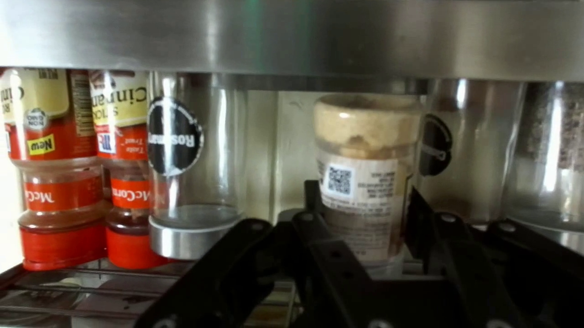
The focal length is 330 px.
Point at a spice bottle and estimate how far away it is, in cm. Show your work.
Position in the image: (366, 123)
Edge pixels: (320, 184), (406, 186)
Size in the image = sqrt((406 - 320)^2 + (186 - 184)^2) = 86 px
True size ≈ 3.3 cm
Depth = focal length * true size / size in the image = 330 * 3.3 / 86 = 12.7 cm
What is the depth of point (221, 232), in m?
0.14
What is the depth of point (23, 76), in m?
0.15
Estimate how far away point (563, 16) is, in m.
0.10
